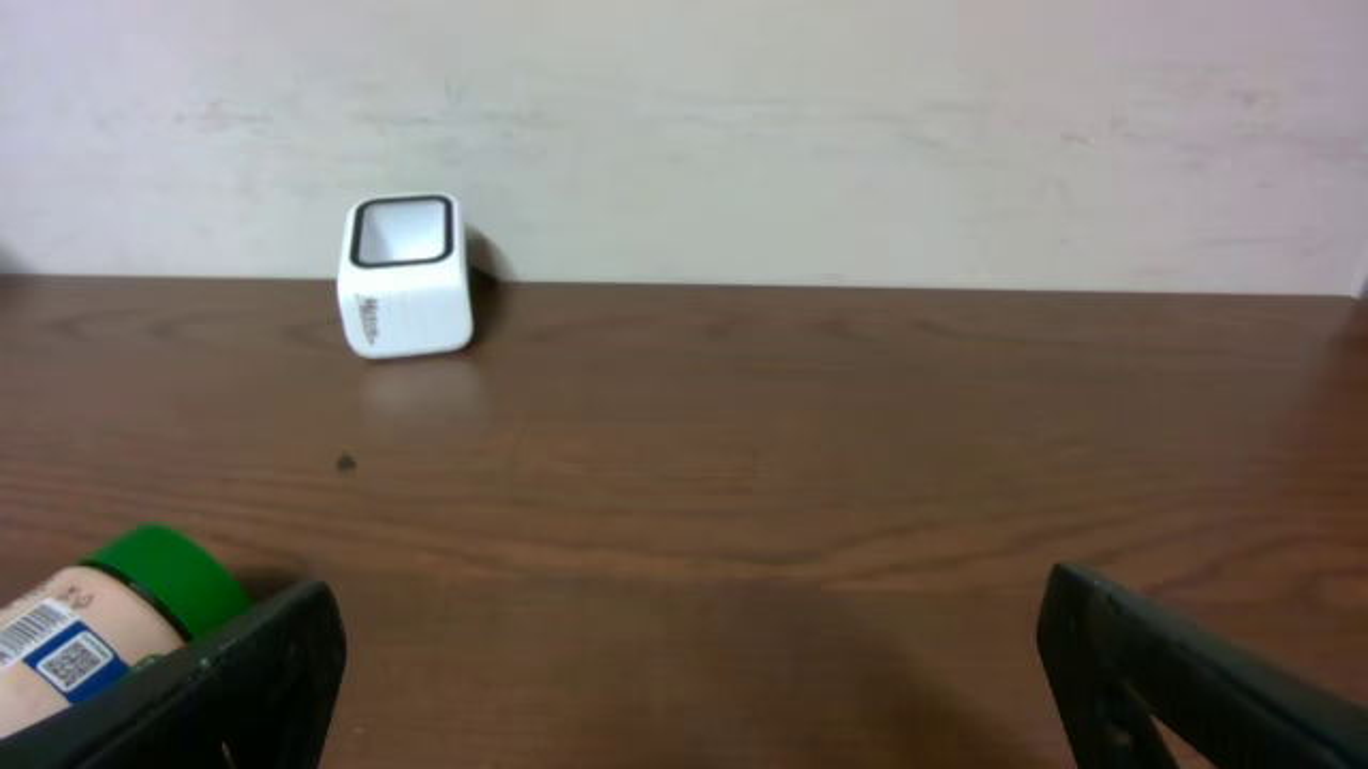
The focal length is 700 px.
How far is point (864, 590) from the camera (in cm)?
31.1
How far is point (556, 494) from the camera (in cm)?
36.9
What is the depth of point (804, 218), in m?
0.56
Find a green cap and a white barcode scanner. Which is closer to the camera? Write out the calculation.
Green cap: at (167, 569), depth ≈ 24.1 cm
White barcode scanner: at (400, 274), depth ≈ 46.9 cm
Compare the depths: 24.1 < 46.9
Answer: green cap
